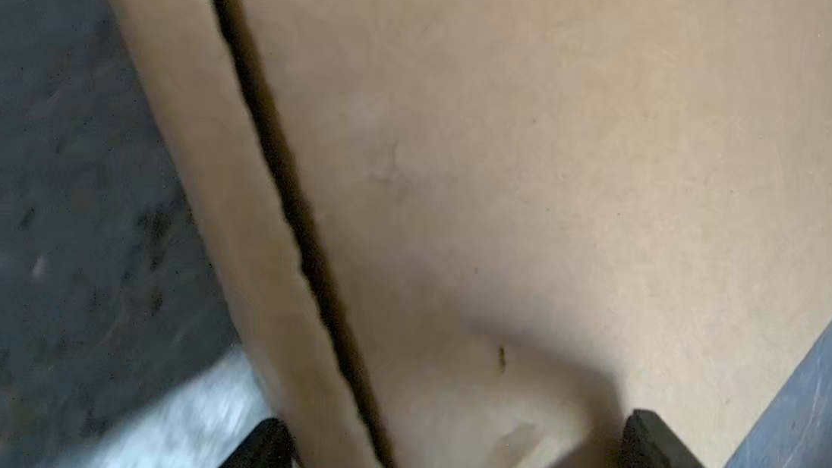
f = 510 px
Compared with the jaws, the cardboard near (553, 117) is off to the right.
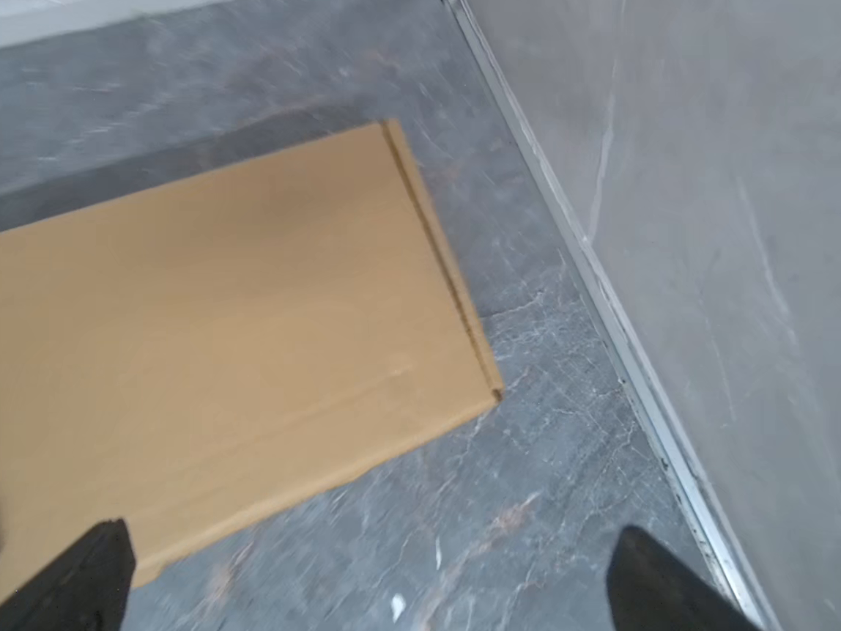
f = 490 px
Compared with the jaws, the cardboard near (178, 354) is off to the left.
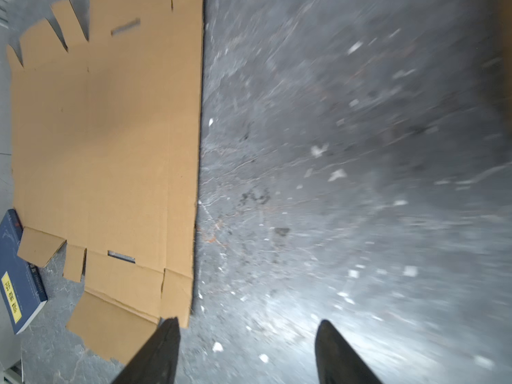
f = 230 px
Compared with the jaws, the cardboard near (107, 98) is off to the left.
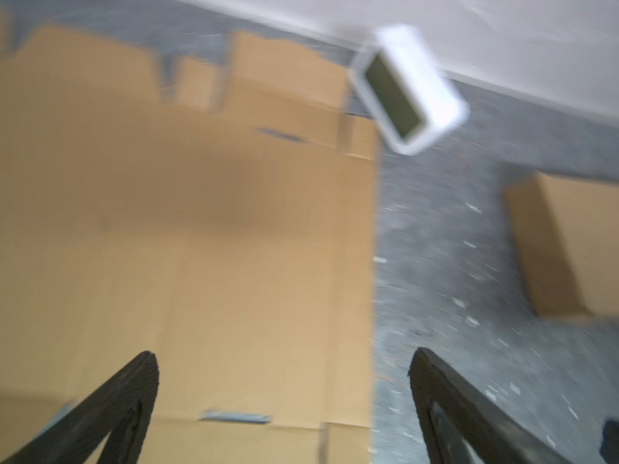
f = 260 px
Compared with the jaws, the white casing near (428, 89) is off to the right.
